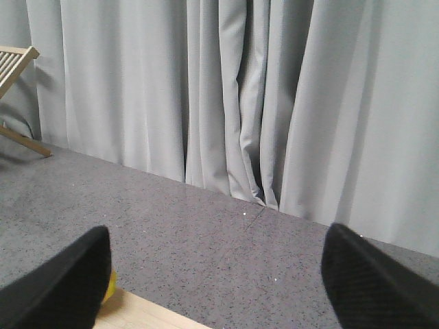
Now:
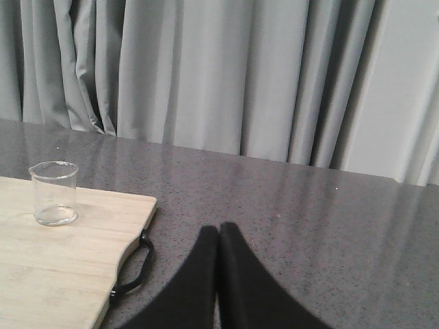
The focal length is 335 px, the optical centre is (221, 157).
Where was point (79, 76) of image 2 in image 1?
[243, 147]
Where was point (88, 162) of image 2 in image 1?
[250, 267]
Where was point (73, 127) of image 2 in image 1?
[232, 194]
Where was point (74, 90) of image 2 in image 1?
[236, 159]
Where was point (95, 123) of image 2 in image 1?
[256, 195]
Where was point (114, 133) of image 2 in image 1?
[277, 207]
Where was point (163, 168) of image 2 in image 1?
hidden
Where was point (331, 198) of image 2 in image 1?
out of view
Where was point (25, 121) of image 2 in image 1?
[187, 183]
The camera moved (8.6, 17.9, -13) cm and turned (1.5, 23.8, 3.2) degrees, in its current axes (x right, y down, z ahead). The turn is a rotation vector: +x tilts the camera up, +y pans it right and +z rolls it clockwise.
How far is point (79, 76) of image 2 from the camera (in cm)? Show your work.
In image 1: (243, 147)
Lens distortion: small
Without the rotation = (243, 147) rotated by (-1.5, -23.8, -3.2) degrees = (98, 158)
Disparity in y = 158 - 76 = 82 px
Pixels from centre = 158 - 157 = 1 px
Depth = (focal length * move down - pixels from centre * move ahead) / disparity = (335 * 17.9 - 1 * (-13)) / 82 = (5996.5 - (-13)) / 82 = 6009.5 / 82 = 73.3 cm
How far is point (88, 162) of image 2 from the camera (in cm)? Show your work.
In image 1: (250, 267)
Lens distortion: small
Without the rotation = (250, 267) rotated by (-1.5, -23.8, -3.2) degrees = (113, 285)
Disparity in y = 285 - 162 = 123 px
Pixels from centre = 285 - 157 = 128 px
Depth = (focal length * move down - pixels from centre * move ahead) / disparity = (335 * 17.9 - 128 * (-13)) / 123 = (5996.5 - (-1664)) / 123 = 7660.5 / 123 = 62.3 cm
